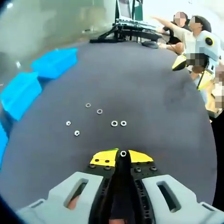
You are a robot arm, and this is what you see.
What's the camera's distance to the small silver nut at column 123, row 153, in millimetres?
~123 mm

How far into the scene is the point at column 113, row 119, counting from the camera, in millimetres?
~157 mm

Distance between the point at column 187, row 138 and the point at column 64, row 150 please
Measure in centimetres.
~19.4 cm

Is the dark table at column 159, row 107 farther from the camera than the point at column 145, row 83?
no

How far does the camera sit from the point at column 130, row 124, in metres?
~0.150 m

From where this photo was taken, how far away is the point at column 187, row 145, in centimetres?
~11.8 cm

